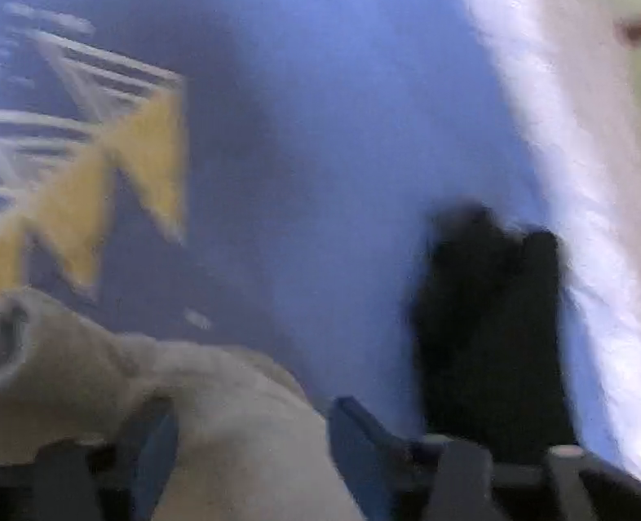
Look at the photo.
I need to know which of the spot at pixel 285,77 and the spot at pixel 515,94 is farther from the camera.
The spot at pixel 515,94
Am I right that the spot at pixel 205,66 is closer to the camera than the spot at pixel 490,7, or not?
Yes
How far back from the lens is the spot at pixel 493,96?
0.580 m
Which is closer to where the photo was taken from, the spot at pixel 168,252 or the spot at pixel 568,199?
The spot at pixel 168,252
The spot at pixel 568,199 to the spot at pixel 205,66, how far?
0.513 m
